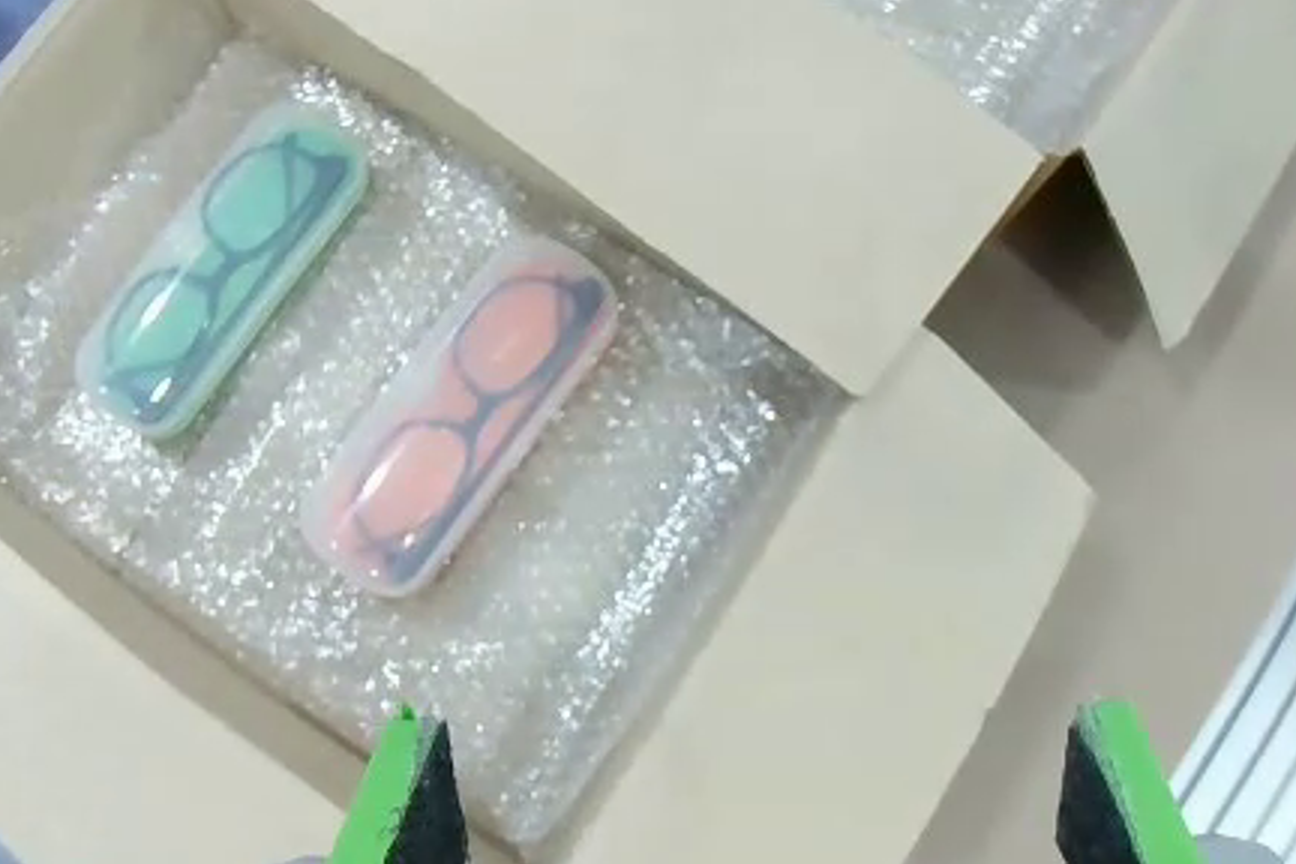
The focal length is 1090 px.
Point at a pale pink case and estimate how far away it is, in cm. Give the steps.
Location: (469, 418)
Endpoints: (343, 571), (579, 257)
Apparent size = sqrt((579 - 343)**2 + (571 - 257)**2) = 393 px
Actual size ~ 16.8 cm
Distance = focal length * actual size / apparent size = 1090 * 16.8 / 393 = 46.6 cm
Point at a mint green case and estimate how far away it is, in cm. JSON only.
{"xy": [223, 274], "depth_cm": 42.1}
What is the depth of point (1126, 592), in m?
0.467
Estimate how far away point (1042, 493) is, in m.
0.397
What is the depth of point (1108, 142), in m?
0.386
